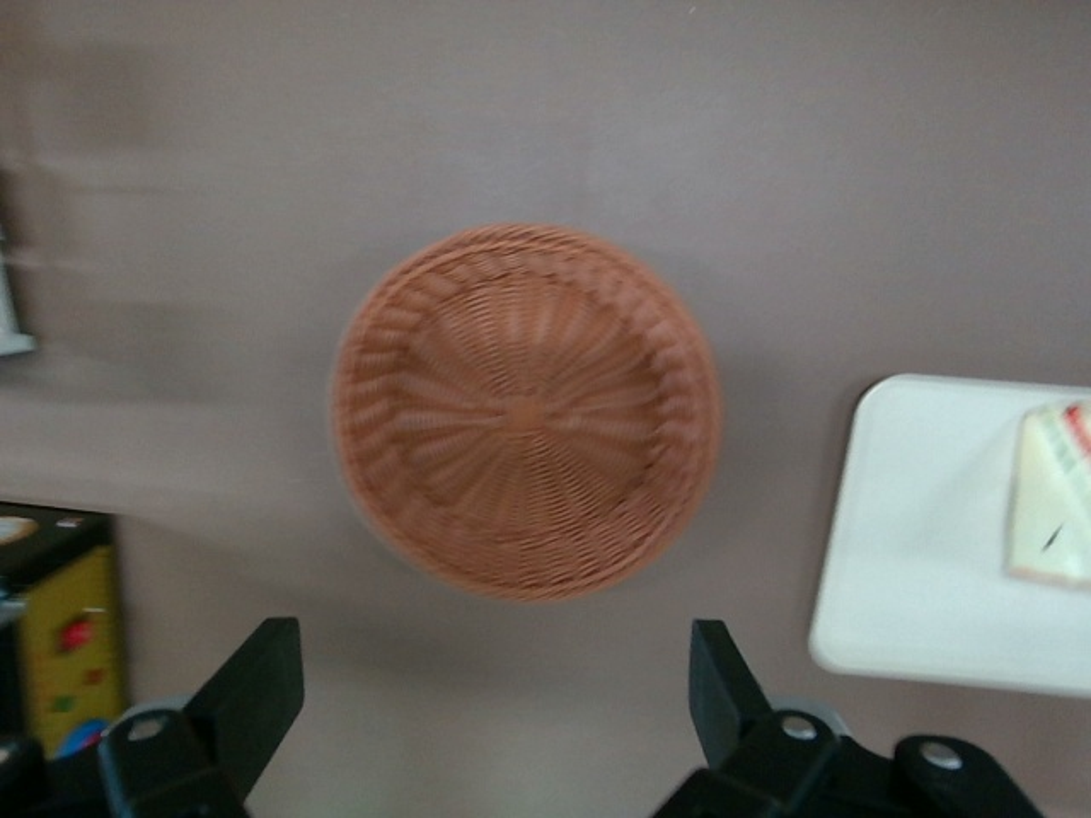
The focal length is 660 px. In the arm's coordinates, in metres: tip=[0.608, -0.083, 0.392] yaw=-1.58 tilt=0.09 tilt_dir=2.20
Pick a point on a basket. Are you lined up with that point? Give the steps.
Basket: at (529, 396)
Going straight down, the gripper lands at: (564, 381)
Gap right in the picture ≈ -0.029 m
Gap up in the picture ≈ -0.012 m
Picture right, in the arm's axes = (cos(yaw), sin(yaw)) = (cos(-1.58), sin(-1.58)) = (-0.009, -1.000)
Picture up, in the arm's axes = (-sin(yaw), cos(yaw)) = (1.000, -0.009)
Move = gap right * picture right + gap up * picture up = -0.029 * (-0.009, -1.000) + (-0.012) * (1.000, -0.009) = (-0.012, 0.029) m
Goal = tip + move = (0.608, -0.083) + (-0.012, 0.029) = (0.596, -0.054) m
Distance to move = sqrt((-0.012)^2 + 0.029^2) = 0.031 m
Lined up (within 0.02 m)? 0.031 >= 0.02, so no
